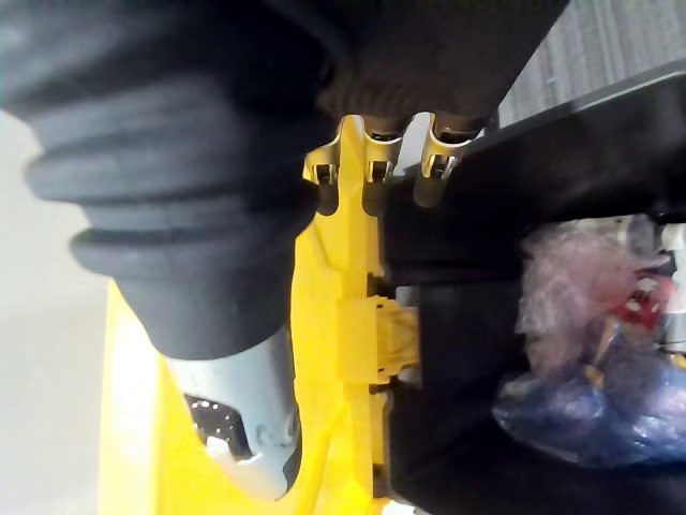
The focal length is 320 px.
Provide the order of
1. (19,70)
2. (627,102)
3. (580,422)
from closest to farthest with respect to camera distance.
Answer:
(19,70)
(627,102)
(580,422)

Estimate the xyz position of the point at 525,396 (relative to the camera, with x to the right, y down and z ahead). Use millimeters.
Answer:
(241, 160, 403)

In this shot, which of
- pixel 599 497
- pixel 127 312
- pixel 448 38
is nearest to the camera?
pixel 448 38

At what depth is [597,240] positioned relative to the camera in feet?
1.27

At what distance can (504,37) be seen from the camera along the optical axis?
0.07m

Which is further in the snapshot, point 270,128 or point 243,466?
point 243,466

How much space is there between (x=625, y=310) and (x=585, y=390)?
10.3 cm

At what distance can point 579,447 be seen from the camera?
363 millimetres

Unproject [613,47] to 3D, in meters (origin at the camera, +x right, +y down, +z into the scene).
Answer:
(0.434, -0.339, 0.490)

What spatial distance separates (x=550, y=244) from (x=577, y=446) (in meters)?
0.24

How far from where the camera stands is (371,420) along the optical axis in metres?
0.33

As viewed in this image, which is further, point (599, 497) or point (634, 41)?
point (634, 41)

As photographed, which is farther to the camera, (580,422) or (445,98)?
(580,422)

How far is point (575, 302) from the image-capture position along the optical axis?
398 mm

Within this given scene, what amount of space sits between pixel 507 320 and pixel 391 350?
196mm

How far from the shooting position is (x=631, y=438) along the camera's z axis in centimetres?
34.6

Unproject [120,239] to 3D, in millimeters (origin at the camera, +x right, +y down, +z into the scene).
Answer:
(-31, -4, 48)

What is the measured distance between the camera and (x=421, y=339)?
35.5 cm

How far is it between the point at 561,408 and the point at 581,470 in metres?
0.06

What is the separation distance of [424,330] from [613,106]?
0.24m

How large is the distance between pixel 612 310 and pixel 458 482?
0.875 ft

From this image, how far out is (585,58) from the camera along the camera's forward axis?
0.52 meters

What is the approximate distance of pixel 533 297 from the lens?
426 mm
